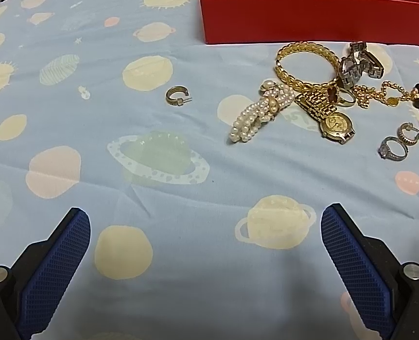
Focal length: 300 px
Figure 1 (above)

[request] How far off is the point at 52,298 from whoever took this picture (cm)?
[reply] 8.0
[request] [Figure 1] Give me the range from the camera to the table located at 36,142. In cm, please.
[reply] 21.3
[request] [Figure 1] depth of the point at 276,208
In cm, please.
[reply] 16.9
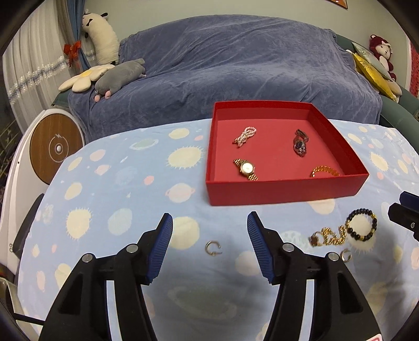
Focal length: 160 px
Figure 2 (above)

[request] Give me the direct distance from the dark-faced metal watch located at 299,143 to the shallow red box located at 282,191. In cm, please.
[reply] 13.6
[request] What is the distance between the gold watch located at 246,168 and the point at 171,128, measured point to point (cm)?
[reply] 23.4
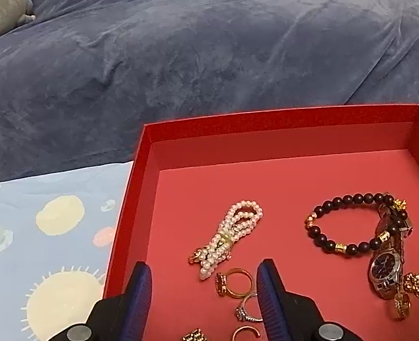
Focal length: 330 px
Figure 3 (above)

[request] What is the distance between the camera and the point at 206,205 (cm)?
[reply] 24.9
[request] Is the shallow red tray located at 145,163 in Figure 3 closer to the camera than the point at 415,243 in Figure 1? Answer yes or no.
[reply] No.
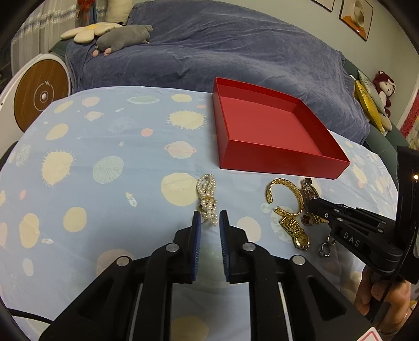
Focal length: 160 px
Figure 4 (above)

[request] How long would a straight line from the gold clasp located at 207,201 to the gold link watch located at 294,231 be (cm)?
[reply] 11.1
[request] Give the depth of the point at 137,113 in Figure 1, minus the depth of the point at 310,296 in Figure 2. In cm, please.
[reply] 10.6
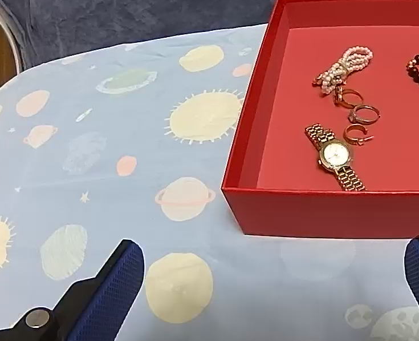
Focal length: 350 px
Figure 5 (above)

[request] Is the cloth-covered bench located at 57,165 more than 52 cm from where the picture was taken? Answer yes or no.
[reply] No.
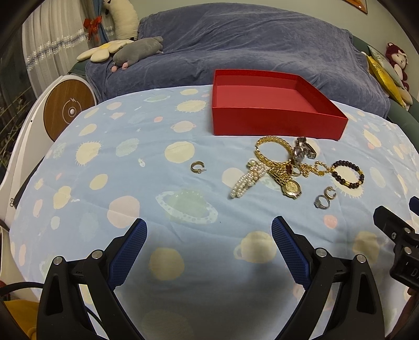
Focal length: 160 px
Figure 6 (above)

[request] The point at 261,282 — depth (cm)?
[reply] 11.5
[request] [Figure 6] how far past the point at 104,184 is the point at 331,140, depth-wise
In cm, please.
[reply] 3.1
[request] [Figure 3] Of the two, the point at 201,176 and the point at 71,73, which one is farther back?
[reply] point at 71,73
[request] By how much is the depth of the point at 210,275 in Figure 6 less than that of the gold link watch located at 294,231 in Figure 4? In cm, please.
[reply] 4.3
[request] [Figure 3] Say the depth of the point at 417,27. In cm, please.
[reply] 62.9
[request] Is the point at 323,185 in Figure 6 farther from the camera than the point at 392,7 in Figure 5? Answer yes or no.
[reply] No.
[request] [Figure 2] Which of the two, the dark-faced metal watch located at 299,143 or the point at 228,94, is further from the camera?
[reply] point at 228,94
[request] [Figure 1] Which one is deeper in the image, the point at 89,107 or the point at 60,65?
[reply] point at 60,65
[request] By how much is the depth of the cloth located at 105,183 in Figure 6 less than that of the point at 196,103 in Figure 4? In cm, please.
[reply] 12.2
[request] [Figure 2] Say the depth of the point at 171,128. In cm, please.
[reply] 38.3
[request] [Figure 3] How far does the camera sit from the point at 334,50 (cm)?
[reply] 65.6
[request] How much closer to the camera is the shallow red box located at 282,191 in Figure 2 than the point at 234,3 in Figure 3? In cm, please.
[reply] 50.7
